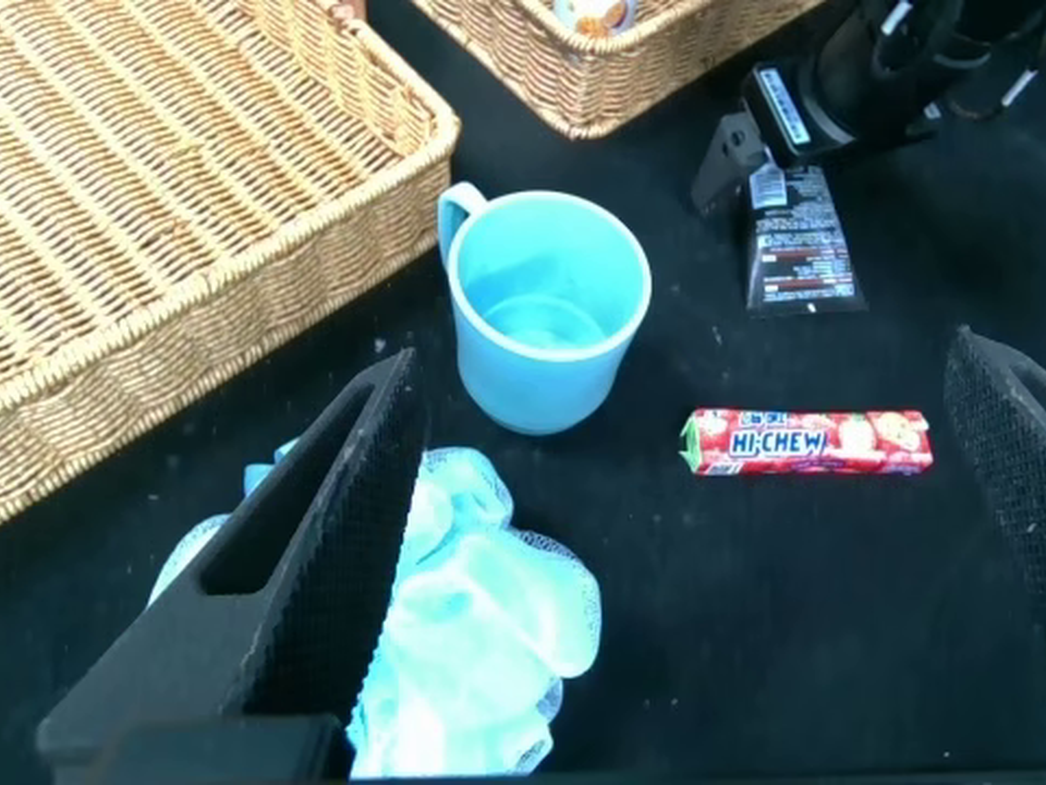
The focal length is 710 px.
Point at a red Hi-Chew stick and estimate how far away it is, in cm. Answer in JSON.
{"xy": [737, 443], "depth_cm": 34.0}
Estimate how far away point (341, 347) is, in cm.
34.2
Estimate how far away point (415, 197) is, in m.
0.341
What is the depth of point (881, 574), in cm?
34.2
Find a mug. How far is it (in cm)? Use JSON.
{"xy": [548, 273], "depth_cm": 32.7}
